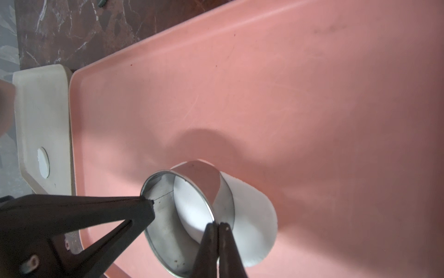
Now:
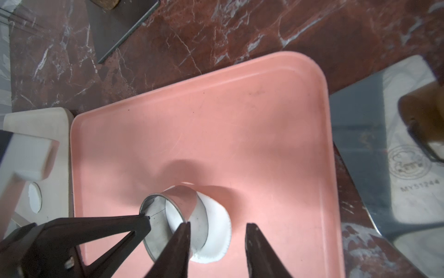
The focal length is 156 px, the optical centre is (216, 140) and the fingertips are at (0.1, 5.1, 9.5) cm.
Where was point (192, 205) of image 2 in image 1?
[215, 189]
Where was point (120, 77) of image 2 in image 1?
[124, 24]
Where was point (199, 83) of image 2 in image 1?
[228, 17]
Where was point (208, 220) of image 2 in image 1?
[236, 209]
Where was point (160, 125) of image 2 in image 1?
[170, 85]
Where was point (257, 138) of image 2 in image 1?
[321, 108]
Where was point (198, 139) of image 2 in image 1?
[222, 104]
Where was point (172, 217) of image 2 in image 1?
[183, 202]
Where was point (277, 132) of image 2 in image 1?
[360, 97]
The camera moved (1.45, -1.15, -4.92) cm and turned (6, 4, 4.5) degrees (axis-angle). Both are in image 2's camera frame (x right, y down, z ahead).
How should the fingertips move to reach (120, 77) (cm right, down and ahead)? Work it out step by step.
Same point in image 1: (124, 24)
Lens distortion: small
Corrected for the turn = (124, 24) rotated by (-6, -4, -4.5) degrees = (107, 51)
Disparity in y = 51 - 77 = -26 px
Pixels from centre = 51 - 140 = -89 px
Depth = (focal length · move down - pixels from centre · move ahead) / disparity = (156 · (-1.15) - (-89) · (-4.92)) / (-26) = (-179.4 - 437.88) / (-26) = -617.28 / (-26) = 23.7 cm
Right of the camera ≈ -14.7 cm
Down from the camera ≈ -8.9 cm
From the fingertips = (right, down, depth) - fingertips = (-14.7, -8.9, 23.7) - (0.1, 5.1, 9.5) = (-14.8, -14.0, 14.2) cm
Between the fingers? no
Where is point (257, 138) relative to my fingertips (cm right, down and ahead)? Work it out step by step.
Same point in image 1: (321, 108)
Lens distortion: small
Corrected for the turn = (321, 108) rotated by (-6, -4, -4.5) degrees = (302, 118)
Disparity in x = 302 - 257 = 45 px
Pixels from centre = 302 - 216 = 86 px
Depth = (focal length · move right - pixels from centre · move ahead) / disparity = (156 · 1.45 - 86 · (-4.92)) / 45 = (226.2 - (-423.12)) / 45 = 649.32 / 45 = 14.4 cm
Right of the camera = (x - centre x) · depth / focal length = (257 - 216) · 14.4 / 156 = 3.8 cm
Down from the camera = (y - centre y) · depth / focal length = (138 - 140) · 14.4 / 156 = -0.2 cm
From the fingertips = (right, down, depth) - fingertips = (3.8, -0.2, 14.4) - (0.1, 5.1, 9.5) = (3.7, -5.3, 4.9) cm
Between the fingers? no
